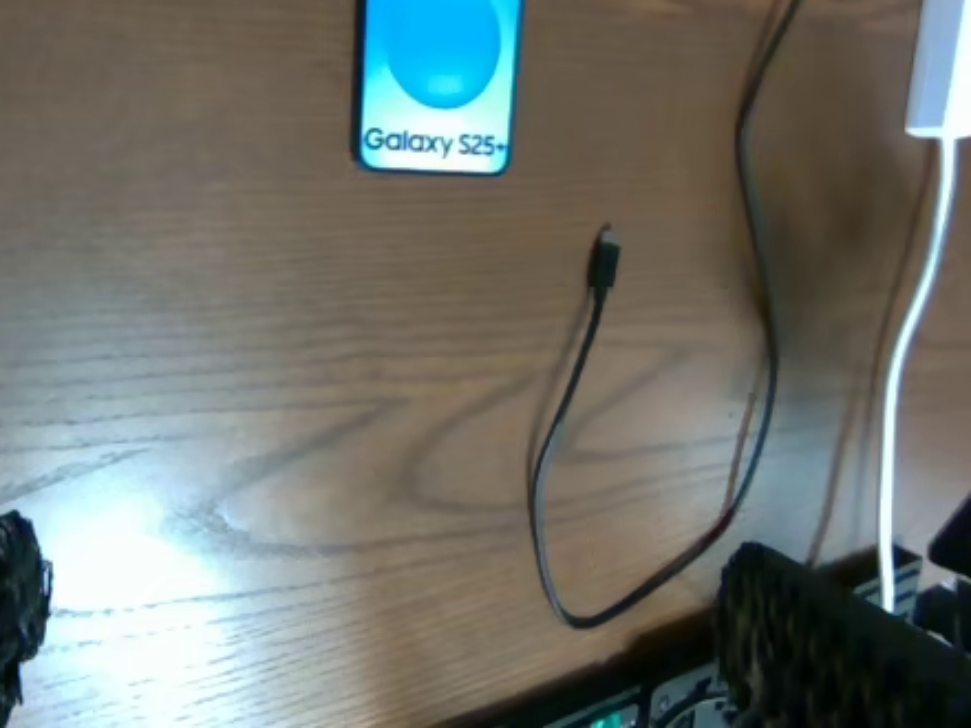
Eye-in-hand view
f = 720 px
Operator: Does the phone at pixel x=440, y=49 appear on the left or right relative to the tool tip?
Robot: For alignment with the phone at pixel x=440, y=49, the direction of travel is right.
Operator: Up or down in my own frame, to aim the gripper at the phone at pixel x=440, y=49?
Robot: In the tool frame, pointing straight at the phone at pixel x=440, y=49 requires the gripper to move up.
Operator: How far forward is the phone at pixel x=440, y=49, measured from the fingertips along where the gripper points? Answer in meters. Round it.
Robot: Along where the gripper points, the separation between its tips and the phone at pixel x=440, y=49 is 0.25 meters.
